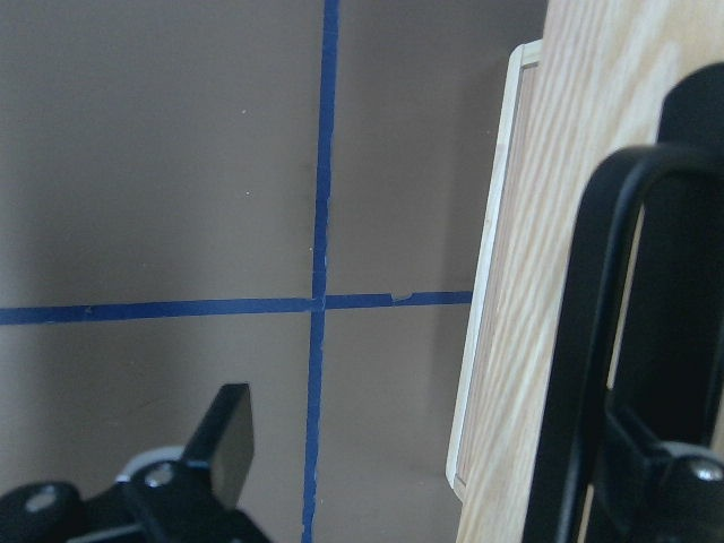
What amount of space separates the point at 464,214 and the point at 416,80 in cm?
9.8

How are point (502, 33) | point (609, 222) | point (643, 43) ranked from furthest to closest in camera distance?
point (502, 33) > point (643, 43) > point (609, 222)

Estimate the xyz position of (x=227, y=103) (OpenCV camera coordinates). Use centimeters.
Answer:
(-8.5, -9.8, 31.3)

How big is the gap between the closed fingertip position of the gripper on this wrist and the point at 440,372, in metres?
0.254

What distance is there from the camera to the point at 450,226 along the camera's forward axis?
0.381 metres

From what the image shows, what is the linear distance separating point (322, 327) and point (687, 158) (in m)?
0.268

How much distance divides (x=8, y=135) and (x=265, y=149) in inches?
5.33

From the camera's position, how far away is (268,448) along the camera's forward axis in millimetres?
371

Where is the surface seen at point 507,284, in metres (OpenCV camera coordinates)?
(0.056, 0.006, 0.219)

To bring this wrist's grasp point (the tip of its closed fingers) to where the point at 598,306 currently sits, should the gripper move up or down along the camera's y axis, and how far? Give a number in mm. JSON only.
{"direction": "up", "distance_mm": 30}

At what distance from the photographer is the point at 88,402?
32.3 centimetres

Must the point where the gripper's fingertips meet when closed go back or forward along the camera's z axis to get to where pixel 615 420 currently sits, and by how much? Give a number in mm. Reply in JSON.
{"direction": "back", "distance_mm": 37}

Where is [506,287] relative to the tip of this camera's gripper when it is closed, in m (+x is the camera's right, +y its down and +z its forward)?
(0.045, -0.031, 0.061)

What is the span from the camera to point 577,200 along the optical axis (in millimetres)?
188

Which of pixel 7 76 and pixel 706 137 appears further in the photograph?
pixel 7 76

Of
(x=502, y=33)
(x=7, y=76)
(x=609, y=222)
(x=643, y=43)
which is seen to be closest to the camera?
(x=609, y=222)

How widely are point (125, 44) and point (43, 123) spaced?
6.1 centimetres

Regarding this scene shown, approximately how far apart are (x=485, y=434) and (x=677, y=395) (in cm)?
10.2

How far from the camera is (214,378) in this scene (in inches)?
13.65

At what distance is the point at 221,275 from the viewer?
1.095 feet

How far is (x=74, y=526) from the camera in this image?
0.301ft

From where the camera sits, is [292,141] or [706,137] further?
[292,141]

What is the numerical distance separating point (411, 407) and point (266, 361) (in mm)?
120

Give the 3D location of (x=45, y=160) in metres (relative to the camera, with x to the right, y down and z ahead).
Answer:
(-0.178, -0.060, 0.288)

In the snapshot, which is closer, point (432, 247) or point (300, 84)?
point (300, 84)

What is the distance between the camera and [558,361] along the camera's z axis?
134mm

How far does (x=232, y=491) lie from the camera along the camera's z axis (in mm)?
126
